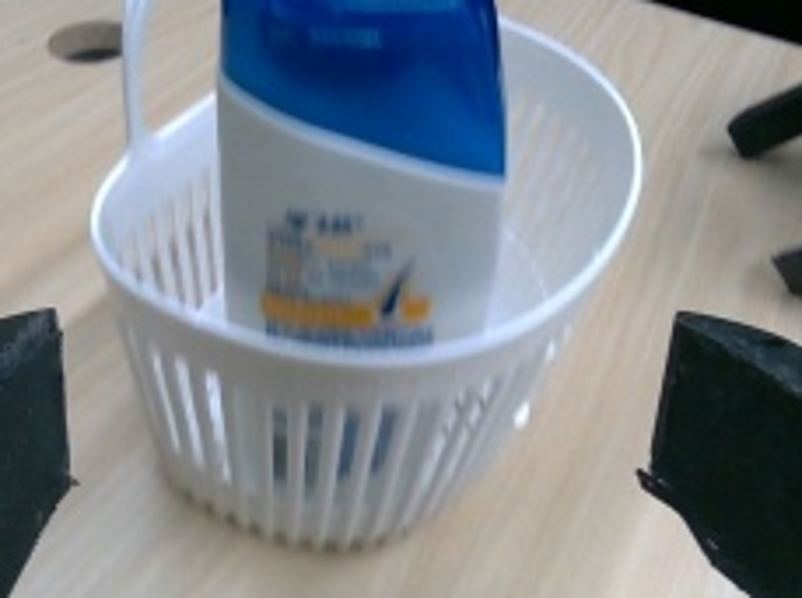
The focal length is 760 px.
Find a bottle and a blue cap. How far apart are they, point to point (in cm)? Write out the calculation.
Bottle: pixel (358, 82), depth: about 13.1 cm
Blue cap: pixel (358, 1), depth: about 12.6 cm
Offset across the image: about 1.2 cm
Depth offset = 13.1 - 12.6 = 0.5 cm
Total distance = sqrt(offset across the image^2 + depth offset^2) = sqrt(1.2^2 + 0.5^2) = 1.3 cm
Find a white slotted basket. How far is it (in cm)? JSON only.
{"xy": [323, 442], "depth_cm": 17.6}
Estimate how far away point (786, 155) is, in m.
0.37
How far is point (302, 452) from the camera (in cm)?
18.2
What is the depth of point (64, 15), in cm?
44.1
